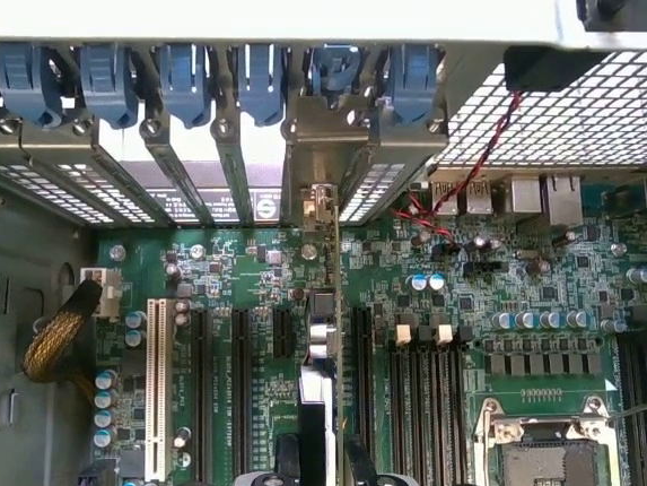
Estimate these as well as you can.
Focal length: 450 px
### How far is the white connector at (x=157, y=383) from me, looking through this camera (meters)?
0.217 m

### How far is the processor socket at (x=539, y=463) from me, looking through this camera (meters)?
0.225 m

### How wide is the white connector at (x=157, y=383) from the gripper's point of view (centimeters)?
1.3 cm

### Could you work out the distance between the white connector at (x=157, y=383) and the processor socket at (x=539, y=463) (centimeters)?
19.8 cm

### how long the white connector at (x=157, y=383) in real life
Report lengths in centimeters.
8.6 cm

